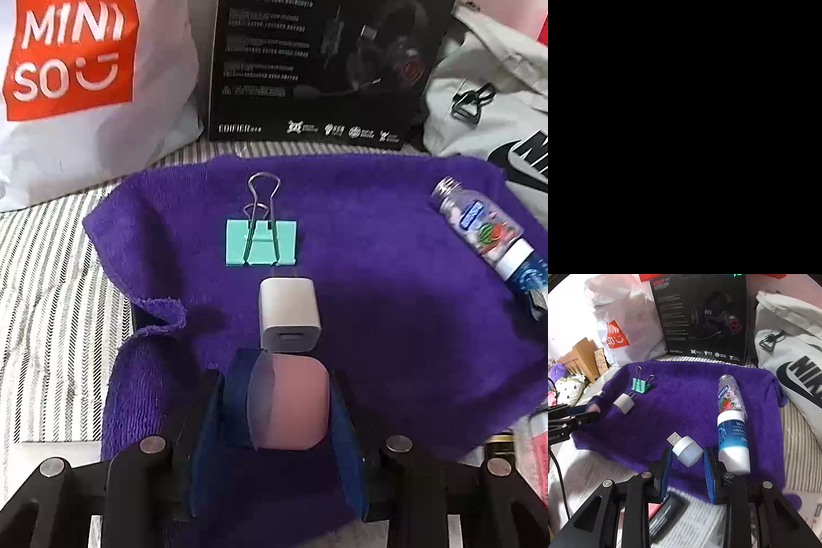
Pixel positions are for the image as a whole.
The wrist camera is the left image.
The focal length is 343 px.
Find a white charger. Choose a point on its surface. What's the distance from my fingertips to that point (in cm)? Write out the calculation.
Where the fingertips would meet: pixel (274, 381), depth ≈ 13.1 cm
White charger: pixel (287, 320), depth ≈ 15.6 cm
Ahead = object depth − fingertip depth = 15.6 − 13.1 = 2.5 cm
Right of the fingertips ≈ 0.6 cm
Down from the fingertips ≈ -2.2 cm
Total distance = √(ahead² + right² + down²) = √(2.5² + 0.6² + (-2.2)²) = 3.4 cm
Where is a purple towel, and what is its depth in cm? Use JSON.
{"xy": [391, 306], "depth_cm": 20.0}
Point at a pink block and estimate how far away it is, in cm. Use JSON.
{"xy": [293, 402], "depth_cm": 10.7}
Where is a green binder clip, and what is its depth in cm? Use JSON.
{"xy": [260, 241], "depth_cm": 19.9}
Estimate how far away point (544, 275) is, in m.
0.19
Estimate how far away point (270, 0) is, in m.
0.19
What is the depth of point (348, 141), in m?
0.32
